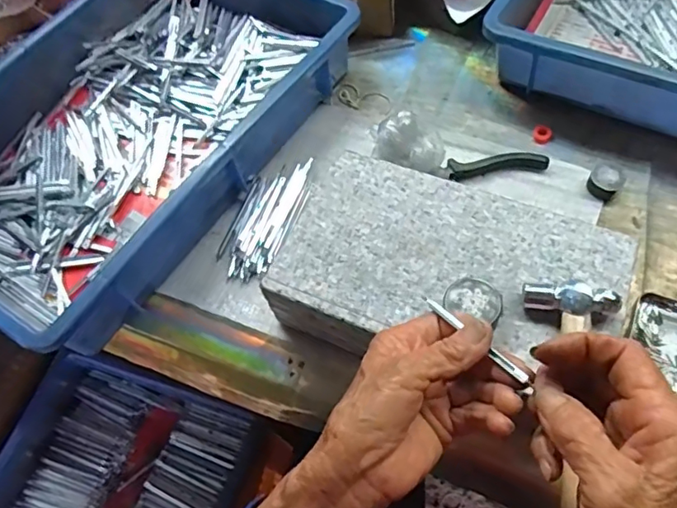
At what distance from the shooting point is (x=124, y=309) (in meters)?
0.48

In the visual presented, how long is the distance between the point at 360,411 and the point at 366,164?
24.0 cm

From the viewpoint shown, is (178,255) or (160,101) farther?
(160,101)

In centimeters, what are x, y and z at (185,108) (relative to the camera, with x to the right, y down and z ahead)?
(-16.7, -16.0, 60.9)

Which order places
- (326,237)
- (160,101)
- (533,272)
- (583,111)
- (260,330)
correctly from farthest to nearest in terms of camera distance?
(160,101) > (583,111) > (260,330) > (326,237) > (533,272)

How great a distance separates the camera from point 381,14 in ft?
2.05

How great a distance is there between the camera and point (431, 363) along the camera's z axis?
276mm

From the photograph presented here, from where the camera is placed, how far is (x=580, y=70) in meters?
0.52

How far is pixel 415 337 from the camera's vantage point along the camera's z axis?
0.31 meters

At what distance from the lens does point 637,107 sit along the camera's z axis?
51.8cm

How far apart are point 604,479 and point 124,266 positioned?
1.213ft

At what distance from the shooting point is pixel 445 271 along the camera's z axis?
39.5 cm

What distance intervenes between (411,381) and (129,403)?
0.56 meters

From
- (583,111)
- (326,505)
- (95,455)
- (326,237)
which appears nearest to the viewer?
(326,505)

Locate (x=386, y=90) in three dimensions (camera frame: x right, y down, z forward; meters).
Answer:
(0.054, -0.183, 0.609)

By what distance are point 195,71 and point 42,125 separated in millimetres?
175

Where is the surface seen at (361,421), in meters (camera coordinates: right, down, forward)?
(0.011, 0.080, 0.260)

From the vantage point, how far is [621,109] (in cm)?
52.7

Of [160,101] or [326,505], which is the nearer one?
[326,505]

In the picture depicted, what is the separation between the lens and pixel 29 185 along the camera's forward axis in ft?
1.90

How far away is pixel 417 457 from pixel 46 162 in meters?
0.51

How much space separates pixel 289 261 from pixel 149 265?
137 millimetres

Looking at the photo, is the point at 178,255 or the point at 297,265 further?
the point at 178,255
